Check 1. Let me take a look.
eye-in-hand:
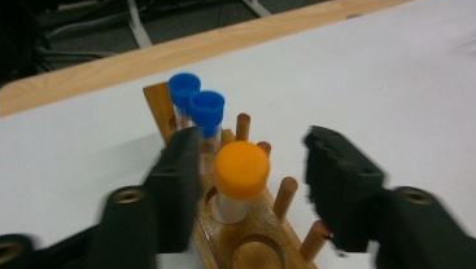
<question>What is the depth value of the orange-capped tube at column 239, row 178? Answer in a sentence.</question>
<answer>The orange-capped tube at column 239, row 178 appears at a camera distance of 10.3 centimeters.</answer>
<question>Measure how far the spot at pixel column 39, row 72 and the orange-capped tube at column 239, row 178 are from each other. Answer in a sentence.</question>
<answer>The Euclidean distance from the spot at pixel column 39, row 72 to the orange-capped tube at column 239, row 178 measures 160.3 centimeters.</answer>
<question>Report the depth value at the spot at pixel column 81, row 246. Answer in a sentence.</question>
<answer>The spot at pixel column 81, row 246 appears at a camera distance of 6.4 centimeters.</answer>
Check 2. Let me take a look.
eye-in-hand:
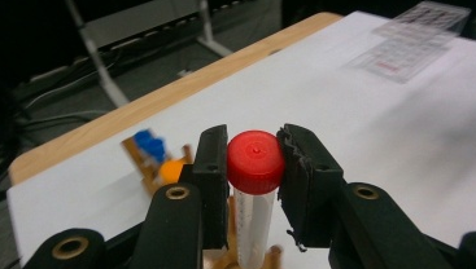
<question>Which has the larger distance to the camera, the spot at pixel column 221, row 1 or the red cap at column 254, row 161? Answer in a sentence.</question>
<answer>Out of the spot at pixel column 221, row 1 and the red cap at column 254, row 161, the one further from the camera is the spot at pixel column 221, row 1.</answer>
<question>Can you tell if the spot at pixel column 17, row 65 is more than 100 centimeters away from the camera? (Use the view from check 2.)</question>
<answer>Yes</answer>
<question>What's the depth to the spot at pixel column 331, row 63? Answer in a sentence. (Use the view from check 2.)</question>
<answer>Measured from the camera, the spot at pixel column 331, row 63 is 54.8 centimeters away.</answer>
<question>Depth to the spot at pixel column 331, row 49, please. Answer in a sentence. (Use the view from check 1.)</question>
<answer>Along the camera's viewing axis, the spot at pixel column 331, row 49 is 39.2 centimeters out.</answer>
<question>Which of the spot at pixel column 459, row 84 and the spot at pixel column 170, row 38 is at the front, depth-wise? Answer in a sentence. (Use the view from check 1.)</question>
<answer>For the spot at pixel column 459, row 84 versus the spot at pixel column 170, row 38, closer to the camera is the spot at pixel column 459, row 84.</answer>
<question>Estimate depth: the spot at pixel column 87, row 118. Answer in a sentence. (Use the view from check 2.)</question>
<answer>Relative to the camera, the spot at pixel column 87, row 118 sits at a depth of 152.7 centimeters.</answer>
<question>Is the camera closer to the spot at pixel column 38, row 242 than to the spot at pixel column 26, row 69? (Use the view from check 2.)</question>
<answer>Yes</answer>
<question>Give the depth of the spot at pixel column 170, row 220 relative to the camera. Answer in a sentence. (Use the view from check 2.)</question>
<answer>The spot at pixel column 170, row 220 sits 6.0 centimeters from the camera.</answer>
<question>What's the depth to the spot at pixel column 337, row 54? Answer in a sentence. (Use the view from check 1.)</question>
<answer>In camera coordinates, the spot at pixel column 337, row 54 has a depth of 38.3 centimeters.</answer>
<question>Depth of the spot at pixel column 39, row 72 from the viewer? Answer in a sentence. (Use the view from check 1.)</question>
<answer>The spot at pixel column 39, row 72 is at a depth of 133.9 centimeters.</answer>
